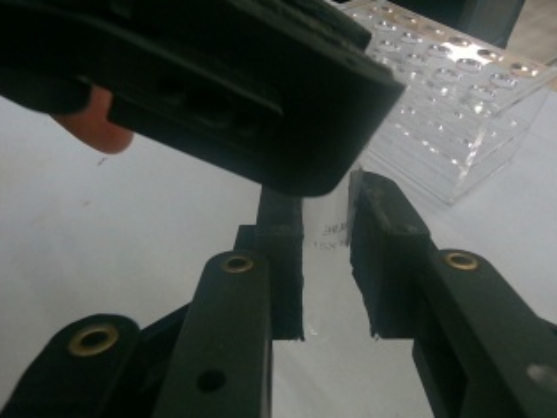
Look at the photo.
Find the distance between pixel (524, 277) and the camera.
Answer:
Around 21.2 cm
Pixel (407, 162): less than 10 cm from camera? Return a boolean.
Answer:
False
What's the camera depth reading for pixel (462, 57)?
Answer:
Around 24.4 cm
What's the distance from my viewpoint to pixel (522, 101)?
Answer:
Around 22.0 cm
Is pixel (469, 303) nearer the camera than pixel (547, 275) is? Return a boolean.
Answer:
True
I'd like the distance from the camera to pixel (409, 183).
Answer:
Around 26.6 cm
